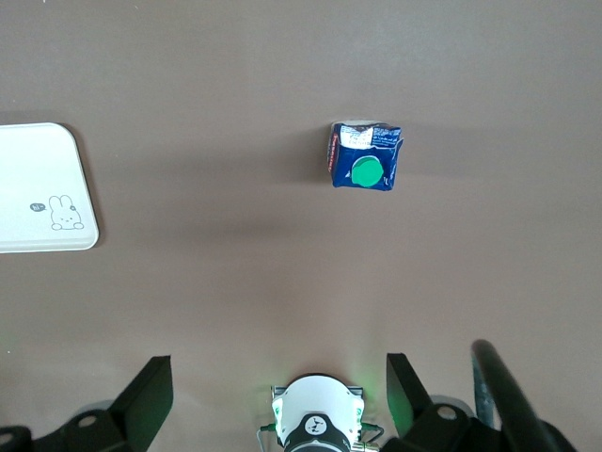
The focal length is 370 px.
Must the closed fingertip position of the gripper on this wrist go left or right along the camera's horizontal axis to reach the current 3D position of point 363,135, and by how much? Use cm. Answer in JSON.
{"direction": "right", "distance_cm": 7.2}

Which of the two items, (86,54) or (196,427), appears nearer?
(86,54)

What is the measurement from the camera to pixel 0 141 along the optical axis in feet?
1.952

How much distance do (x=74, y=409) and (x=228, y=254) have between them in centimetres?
53.2

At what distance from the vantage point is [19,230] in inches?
25.61

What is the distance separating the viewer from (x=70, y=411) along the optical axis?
799 millimetres

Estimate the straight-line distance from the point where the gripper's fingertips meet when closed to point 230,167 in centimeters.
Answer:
47.2

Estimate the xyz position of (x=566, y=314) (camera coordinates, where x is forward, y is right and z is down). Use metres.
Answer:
(0.657, 0.480, 0.158)

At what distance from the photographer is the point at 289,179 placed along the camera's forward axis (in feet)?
1.963

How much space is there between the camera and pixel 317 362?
720 mm

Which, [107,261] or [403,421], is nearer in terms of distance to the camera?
[403,421]

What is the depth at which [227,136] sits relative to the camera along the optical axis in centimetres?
57.9

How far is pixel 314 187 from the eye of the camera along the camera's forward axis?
601 millimetres

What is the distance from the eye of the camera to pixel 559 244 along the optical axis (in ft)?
2.009

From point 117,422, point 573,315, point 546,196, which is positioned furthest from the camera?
point 573,315

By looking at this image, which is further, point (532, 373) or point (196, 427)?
point (196, 427)

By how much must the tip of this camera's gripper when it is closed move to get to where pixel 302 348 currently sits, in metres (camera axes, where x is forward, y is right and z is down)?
(0.547, 0.009, 0.177)

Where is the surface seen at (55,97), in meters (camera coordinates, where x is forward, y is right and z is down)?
(0.570, -0.391, -0.206)

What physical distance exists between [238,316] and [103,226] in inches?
11.49

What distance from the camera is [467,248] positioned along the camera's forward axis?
0.623 metres

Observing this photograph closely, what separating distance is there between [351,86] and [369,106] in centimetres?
4.1

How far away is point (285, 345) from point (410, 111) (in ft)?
1.568

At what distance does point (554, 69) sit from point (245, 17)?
0.454m

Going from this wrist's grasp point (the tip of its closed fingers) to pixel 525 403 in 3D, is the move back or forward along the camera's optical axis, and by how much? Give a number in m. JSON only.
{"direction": "back", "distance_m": 0.019}

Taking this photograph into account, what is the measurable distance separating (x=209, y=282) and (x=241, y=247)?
0.313ft

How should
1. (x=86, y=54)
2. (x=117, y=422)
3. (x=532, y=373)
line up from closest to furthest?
1. (x=117, y=422)
2. (x=86, y=54)
3. (x=532, y=373)

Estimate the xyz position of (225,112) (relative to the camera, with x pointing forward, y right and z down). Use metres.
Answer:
(0.567, -0.122, -0.179)
